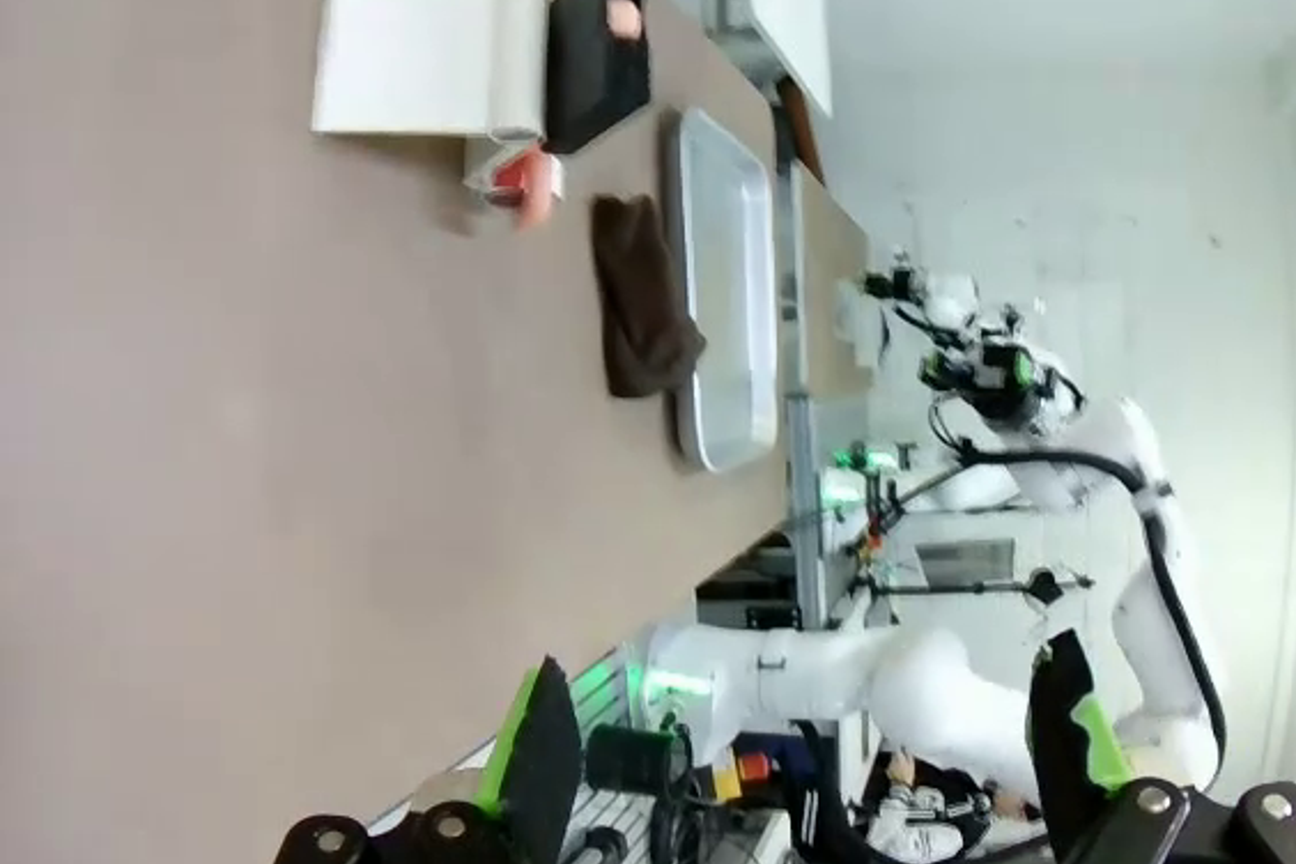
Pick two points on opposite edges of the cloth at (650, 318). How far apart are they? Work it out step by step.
Physical span ~ 15.5 cm
Edges: (638, 197), (658, 391)
Span in pixels = sqrt((658 - 638)**2 + (391 - 197)**2) = 195 px
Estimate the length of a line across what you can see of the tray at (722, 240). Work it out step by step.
Physical span ~ 36.4 cm
Edges: (715, 121), (732, 468)
Span in pixels = sqrt((732 - 715)**2 + (468 - 121)**2) = 347 px
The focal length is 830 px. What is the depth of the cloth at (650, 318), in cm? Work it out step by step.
Depth = focal length * physical span / span in pixels = 830 * 15.5 / 195 = 66.0 cm
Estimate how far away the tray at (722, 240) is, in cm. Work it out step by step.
Depth = focal length * physical span / span in pixels = 830 * 36.4 / 347 = 87.1 cm
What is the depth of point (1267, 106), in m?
3.304
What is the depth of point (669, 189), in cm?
75.6
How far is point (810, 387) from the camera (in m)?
2.149
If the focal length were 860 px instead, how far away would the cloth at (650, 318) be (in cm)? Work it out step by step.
Depth = focal length * physical span / span in pixels = 860 * 15.5 / 195 = 68.4 cm
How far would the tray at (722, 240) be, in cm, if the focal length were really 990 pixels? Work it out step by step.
Depth = focal length * physical span / span in pixels = 990 * 36.4 / 347 = 103.9 cm
